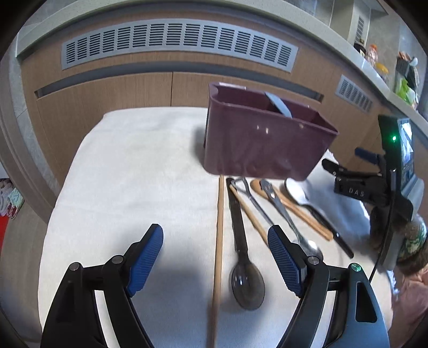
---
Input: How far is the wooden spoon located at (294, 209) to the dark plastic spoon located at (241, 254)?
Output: About 0.100 meters
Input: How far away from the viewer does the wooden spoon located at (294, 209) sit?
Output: About 0.200 meters
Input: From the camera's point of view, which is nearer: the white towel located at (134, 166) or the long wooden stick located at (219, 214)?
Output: The long wooden stick
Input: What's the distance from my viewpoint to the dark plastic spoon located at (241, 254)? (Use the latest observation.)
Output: About 0.153 meters
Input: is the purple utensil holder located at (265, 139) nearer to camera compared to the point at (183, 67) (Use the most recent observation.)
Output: Yes
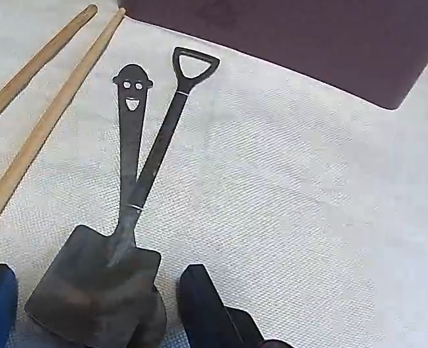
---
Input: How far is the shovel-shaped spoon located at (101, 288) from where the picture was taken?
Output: About 0.119 meters
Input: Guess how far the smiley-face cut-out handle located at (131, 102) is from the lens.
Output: About 0.172 meters
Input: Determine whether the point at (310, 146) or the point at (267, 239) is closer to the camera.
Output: The point at (267, 239)
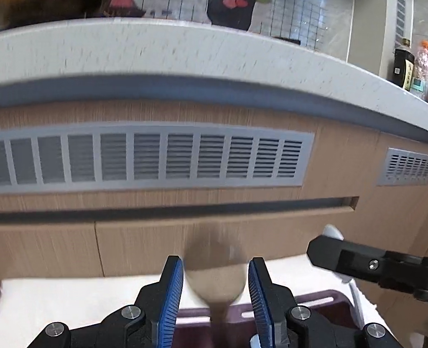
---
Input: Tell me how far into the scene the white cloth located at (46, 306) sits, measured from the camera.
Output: About 0.254 meters
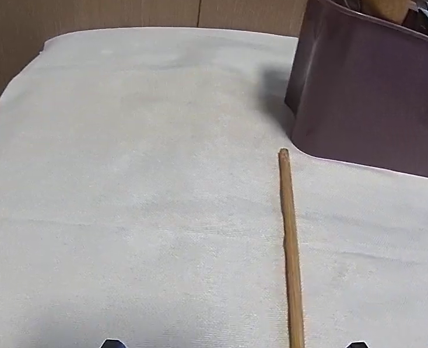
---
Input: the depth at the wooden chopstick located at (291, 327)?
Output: About 0.144 meters
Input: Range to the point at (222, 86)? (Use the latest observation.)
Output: About 0.288 meters
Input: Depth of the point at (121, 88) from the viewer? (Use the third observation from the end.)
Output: About 0.176 meters
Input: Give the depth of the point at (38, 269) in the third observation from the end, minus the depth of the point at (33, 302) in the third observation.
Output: -0.135 meters
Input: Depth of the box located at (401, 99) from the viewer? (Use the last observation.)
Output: About 0.197 meters
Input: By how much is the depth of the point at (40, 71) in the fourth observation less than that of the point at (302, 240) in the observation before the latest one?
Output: 0.114 meters
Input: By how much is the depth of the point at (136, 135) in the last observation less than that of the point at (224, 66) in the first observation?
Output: 0.079 meters
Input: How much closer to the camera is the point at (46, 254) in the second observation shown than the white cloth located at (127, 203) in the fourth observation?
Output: 0.069 meters
